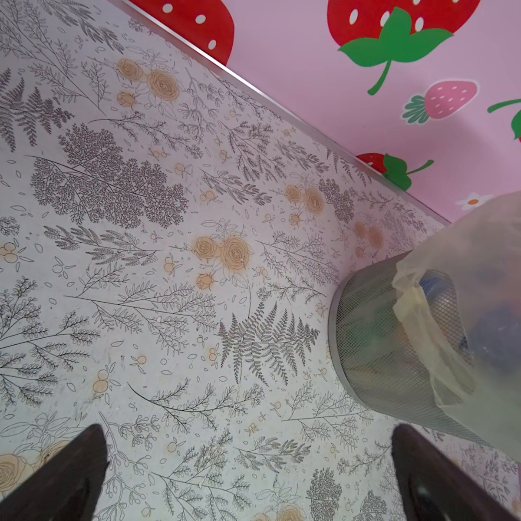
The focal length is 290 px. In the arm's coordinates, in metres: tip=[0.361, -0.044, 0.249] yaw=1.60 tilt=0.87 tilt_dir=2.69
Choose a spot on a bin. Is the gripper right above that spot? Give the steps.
Bin: at (366, 342)
Spot straight below the gripper: (141, 383)
Offset right in the picture ≈ 0.248 m
Offset up in the picture ≈ 0.040 m
Picture right, in the arm's axes = (cos(yaw), sin(yaw)) = (cos(1.60), sin(1.60)) = (-0.029, 1.000)
Picture up, in the arm's axes = (-sin(yaw), cos(yaw)) = (-1.000, -0.029)
Move = offset right × picture right + offset up × picture up = 0.248 × (-0.029, 1.000) + 0.040 × (-1.000, -0.029) = (-0.047, 0.247) m
New position = tip + move = (0.361, -0.044) + (-0.047, 0.247) = (0.314, 0.203) m
Length of the move = √((-0.047)² + 0.247²) = 0.251 m
Lined up (within 0.02 m)? 0.251 ≥ 0.02, so no
